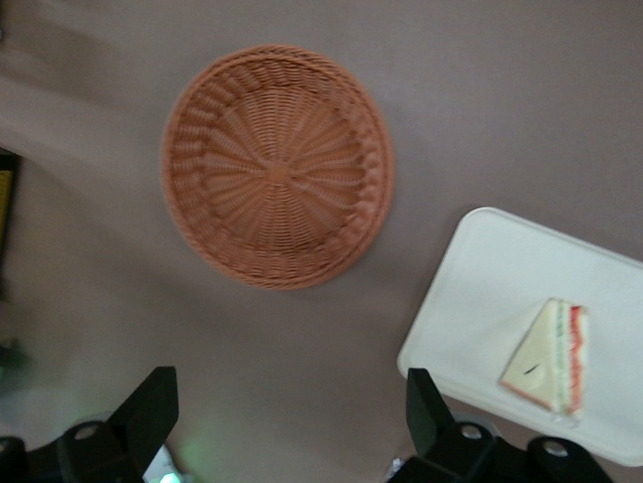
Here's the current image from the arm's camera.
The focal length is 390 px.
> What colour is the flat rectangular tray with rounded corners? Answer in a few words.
White
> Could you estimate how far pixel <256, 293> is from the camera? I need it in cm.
About 57.2 centimetres.
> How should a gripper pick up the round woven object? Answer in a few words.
Gently, by its rim
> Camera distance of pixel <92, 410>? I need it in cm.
Maybe 66.3 centimetres.
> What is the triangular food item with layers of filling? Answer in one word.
Sandwich
